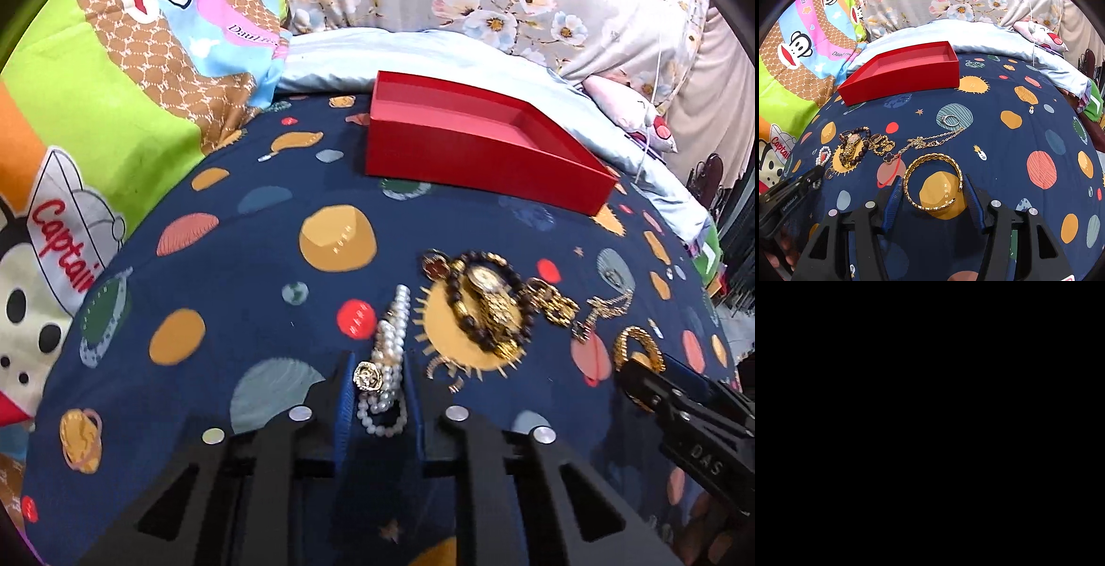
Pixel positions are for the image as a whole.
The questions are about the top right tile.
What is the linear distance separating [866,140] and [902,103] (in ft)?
0.26

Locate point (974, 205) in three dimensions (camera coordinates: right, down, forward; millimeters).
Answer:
(26, 38, 76)

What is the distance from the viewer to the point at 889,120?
0.19 m

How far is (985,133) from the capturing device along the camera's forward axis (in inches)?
6.00

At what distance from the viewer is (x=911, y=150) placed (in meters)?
0.15

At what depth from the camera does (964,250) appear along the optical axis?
85mm

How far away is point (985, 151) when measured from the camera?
13.8 cm

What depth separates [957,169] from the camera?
0.13 meters

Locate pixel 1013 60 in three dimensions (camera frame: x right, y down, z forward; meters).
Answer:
(0.262, -0.275, 0.312)

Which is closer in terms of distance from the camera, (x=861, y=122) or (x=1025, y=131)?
(x=1025, y=131)

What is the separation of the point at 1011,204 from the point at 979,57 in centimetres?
39.9

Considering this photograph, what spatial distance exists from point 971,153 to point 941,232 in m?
0.09

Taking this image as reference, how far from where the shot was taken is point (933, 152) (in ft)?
0.49

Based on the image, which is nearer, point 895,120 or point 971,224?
point 971,224

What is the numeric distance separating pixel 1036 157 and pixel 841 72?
0.60 m

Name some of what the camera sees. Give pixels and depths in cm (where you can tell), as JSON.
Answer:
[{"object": "gold bangle", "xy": [932, 183]}, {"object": "red box", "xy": [900, 71], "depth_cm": 18.8}]

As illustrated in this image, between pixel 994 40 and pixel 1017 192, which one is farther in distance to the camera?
pixel 994 40

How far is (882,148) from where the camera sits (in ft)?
0.53
